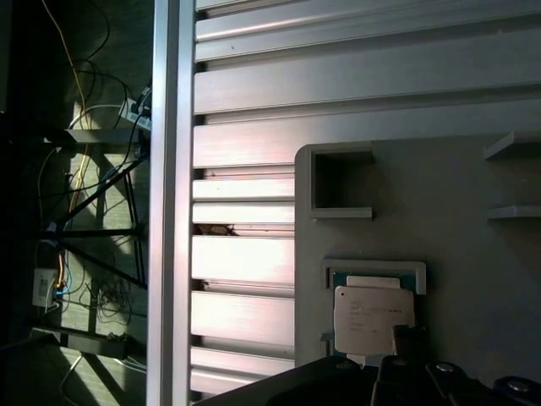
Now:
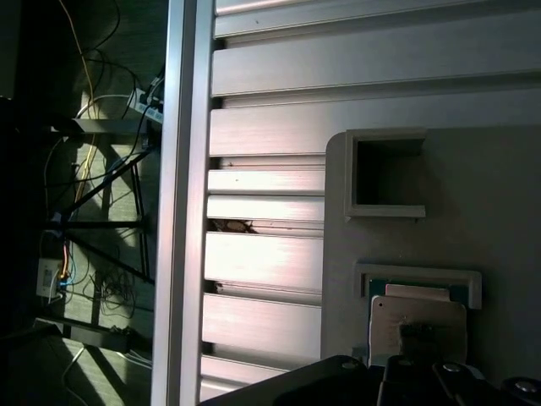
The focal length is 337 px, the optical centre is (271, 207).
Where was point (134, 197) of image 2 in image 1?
[128, 205]
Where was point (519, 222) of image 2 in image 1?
[458, 219]
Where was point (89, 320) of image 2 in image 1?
[86, 329]
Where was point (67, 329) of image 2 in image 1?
[64, 338]
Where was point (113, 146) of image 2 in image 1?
[106, 156]
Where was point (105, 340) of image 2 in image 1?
[102, 347]
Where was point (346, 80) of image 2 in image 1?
[310, 99]
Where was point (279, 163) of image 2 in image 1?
[255, 173]
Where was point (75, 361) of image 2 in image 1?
[73, 369]
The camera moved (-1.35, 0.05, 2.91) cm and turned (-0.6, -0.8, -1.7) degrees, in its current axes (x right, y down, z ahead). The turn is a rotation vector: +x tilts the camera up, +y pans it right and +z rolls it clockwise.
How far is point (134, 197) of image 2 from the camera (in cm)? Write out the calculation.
Match in image 1: (128, 205)
Lens distortion: small
Corrected for the turn = (128, 205) rotated by (0.6, 0.8, 1.7) degrees = (134, 197)
Shift in x = 134 - 134 = 0 px, too small to triangulate
Depth ≈ 130.2 cm
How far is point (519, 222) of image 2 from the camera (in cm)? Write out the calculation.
Match in image 1: (458, 219)
Lens distortion: small
Corrected for the turn = (458, 219) rotated by (0.6, 0.8, 1.7) degrees = (464, 221)
Shift in x = 464 - 519 = -55 px
Pixels from centre = 464 - 271 = 193 px
Depth = (focal length × move right - pixels from centre × move ahead) / shift = (337 × (-1.35) - 193 × 2.91) / (-55) = (-454.95 - 561.63) / (-55) = -1016.58 / (-55) = 18.5 cm
